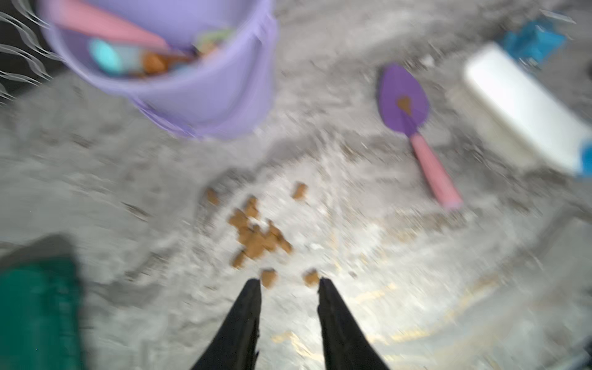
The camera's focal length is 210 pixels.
I want to know how far the surface at 55,302 is from the surface at 443,252.
Answer:
Approx. 0.525 metres.
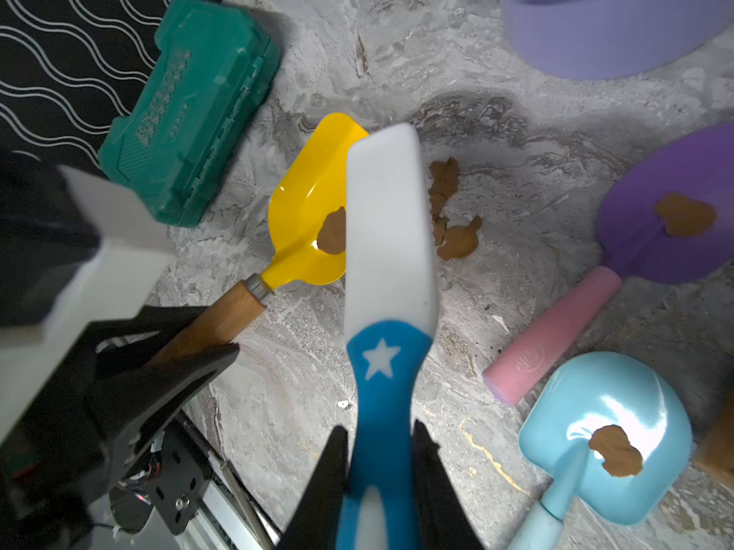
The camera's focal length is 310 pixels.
I want to know how far the surface at 356,470 is from the surface at 504,253.
Answer:
Approx. 0.198 metres.
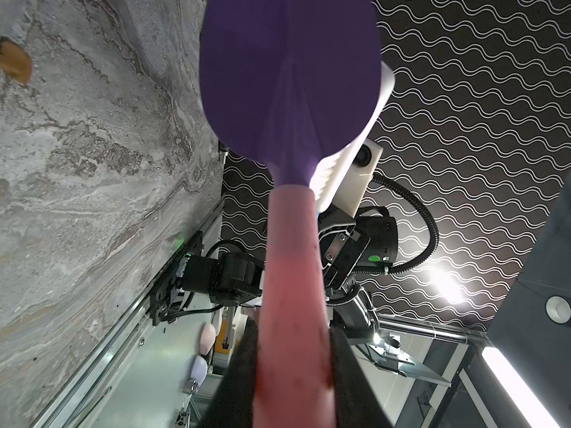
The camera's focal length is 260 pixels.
I want to know how far the surface at 75,194 is from the surface at 292,39.
Answer:
Approx. 0.228 metres.
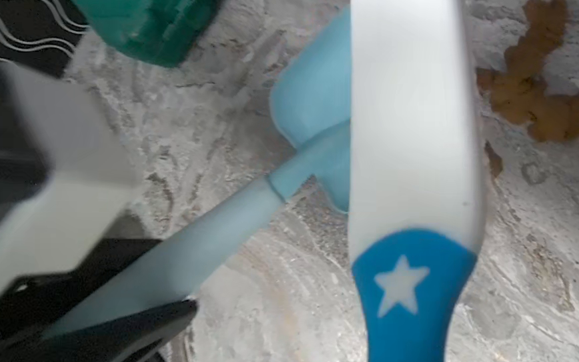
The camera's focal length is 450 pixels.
I want to know how far the surface at 533,209 is from the surface at 143,129.
Answer:
Approx. 0.341 metres.
